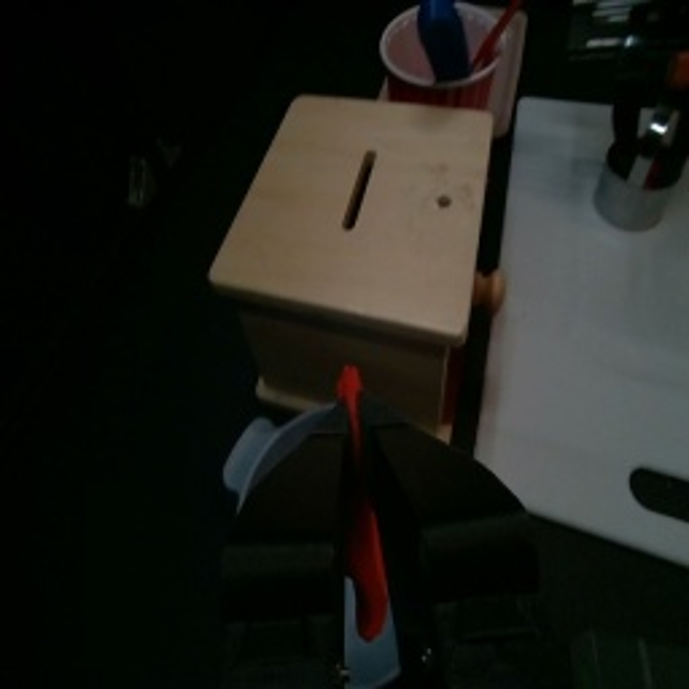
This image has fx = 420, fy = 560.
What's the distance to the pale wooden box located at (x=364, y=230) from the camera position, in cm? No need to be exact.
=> 26 cm
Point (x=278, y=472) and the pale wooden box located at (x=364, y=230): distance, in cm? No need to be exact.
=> 19 cm
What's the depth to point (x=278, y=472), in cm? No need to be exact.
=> 9 cm
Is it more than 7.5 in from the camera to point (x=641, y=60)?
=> yes
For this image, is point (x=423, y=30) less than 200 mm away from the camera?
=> no
